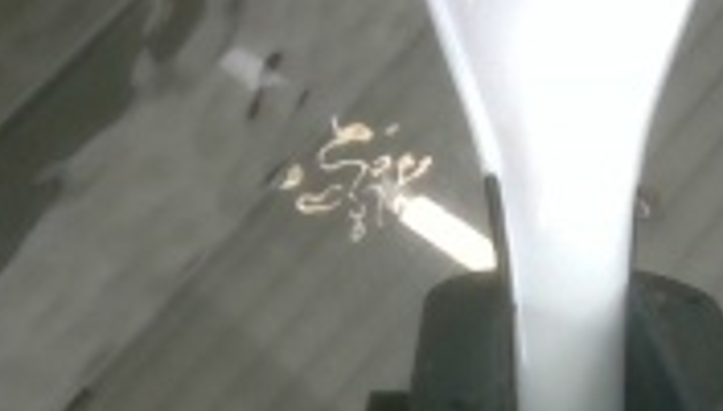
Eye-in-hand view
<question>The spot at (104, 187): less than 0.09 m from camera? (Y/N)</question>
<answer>N</answer>
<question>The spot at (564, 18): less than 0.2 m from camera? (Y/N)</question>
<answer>Y</answer>
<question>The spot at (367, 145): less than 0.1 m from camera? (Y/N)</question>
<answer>N</answer>
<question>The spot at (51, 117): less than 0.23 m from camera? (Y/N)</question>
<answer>Y</answer>
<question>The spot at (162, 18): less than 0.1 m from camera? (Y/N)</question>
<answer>N</answer>
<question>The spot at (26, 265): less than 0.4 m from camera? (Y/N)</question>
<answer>Y</answer>
